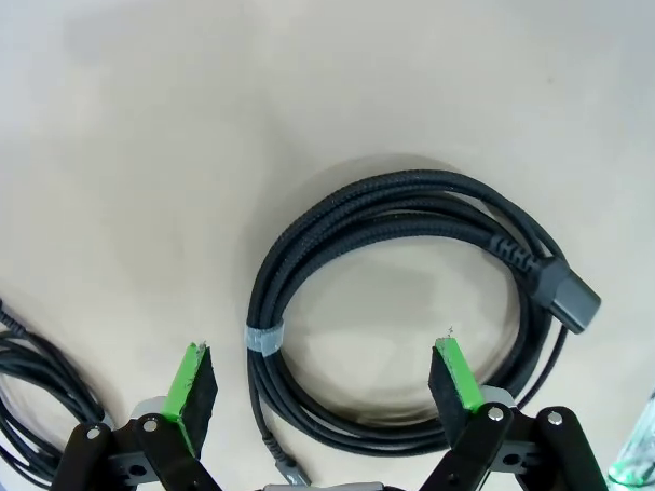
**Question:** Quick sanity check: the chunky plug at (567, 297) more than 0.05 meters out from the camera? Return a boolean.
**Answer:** true

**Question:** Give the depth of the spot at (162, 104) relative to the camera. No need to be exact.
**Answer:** 0.14 meters or so.

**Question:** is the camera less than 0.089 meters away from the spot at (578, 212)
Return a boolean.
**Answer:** false

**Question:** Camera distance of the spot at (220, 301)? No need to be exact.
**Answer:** Its depth is about 0.16 meters.

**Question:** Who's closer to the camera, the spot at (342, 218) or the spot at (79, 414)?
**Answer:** Going with the spot at (342, 218).

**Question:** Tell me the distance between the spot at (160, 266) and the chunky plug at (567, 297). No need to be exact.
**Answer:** Just about 0.17 meters.

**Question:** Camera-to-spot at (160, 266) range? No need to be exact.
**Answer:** 0.16 meters, roughly.

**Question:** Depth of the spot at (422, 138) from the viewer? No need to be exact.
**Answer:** The spot at (422, 138) sits about 0.14 meters away.

